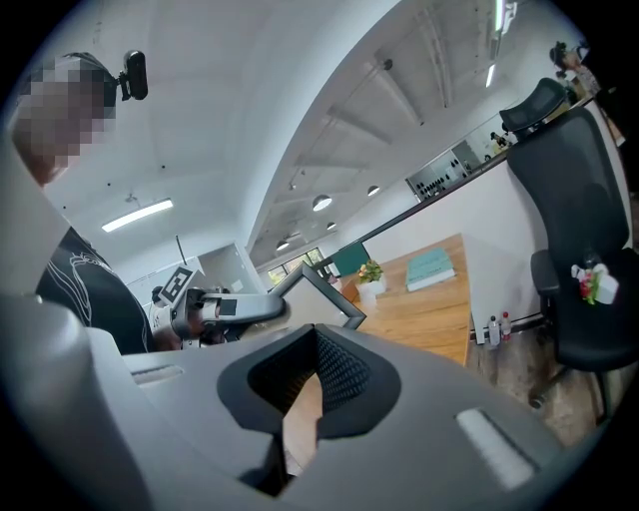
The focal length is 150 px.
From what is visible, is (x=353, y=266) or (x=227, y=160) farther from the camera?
(x=227, y=160)

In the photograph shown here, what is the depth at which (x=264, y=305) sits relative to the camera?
0.15 metres

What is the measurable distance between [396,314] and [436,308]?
119mm

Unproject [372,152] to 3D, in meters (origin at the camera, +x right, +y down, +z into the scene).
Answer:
(1.859, -3.361, 4.342)

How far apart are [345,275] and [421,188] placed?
589.9 cm

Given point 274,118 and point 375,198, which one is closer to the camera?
point 274,118

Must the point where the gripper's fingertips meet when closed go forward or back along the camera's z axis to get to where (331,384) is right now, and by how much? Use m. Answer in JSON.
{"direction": "back", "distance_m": 0.030}

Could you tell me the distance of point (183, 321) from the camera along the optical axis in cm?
13.7

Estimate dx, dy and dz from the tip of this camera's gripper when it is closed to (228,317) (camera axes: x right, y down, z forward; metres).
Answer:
(-0.094, 0.021, 0.041)

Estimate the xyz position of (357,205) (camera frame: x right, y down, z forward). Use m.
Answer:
(1.771, -2.071, 6.303)

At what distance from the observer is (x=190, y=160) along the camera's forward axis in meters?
1.98

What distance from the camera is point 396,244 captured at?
2.923 ft

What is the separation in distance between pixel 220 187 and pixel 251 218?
1.32 m

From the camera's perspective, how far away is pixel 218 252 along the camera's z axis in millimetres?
3197

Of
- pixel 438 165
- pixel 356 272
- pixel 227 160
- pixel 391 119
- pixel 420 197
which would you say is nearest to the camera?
pixel 356 272

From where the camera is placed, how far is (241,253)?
3.30m

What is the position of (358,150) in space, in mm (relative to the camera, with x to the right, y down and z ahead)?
(1272, -3133, 4016)

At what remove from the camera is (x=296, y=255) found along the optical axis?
21.146 feet

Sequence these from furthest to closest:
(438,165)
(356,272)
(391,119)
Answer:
(438,165)
(391,119)
(356,272)

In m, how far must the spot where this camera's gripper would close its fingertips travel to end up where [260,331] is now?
0.08

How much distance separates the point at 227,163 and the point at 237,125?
87.4 centimetres

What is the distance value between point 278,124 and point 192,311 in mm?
1867

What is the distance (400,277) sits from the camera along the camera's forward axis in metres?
0.62

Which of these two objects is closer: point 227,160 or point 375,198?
point 227,160

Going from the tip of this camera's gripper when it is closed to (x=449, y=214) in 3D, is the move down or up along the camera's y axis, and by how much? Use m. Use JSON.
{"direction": "up", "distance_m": 0.248}

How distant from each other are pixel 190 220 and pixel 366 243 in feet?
13.03

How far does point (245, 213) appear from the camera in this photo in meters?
2.81
